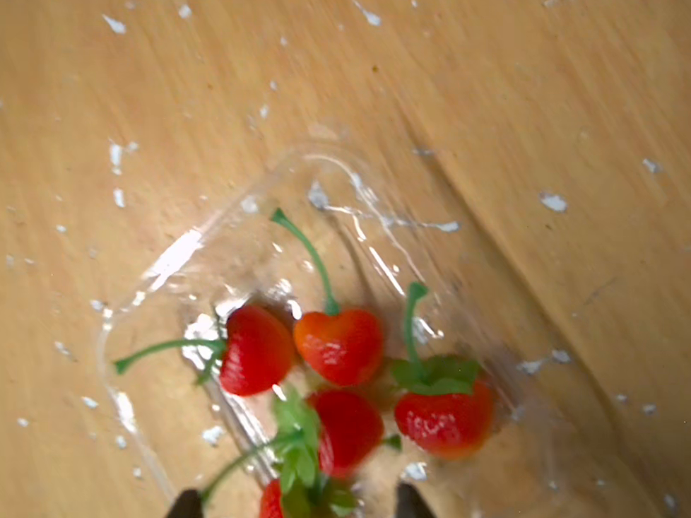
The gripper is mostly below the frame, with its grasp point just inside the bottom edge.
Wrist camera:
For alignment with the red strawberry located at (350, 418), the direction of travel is right.
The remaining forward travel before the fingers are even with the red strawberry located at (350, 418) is 1.8 inches.
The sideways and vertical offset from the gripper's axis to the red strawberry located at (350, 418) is 0.8 inches right and 0.8 inches down.
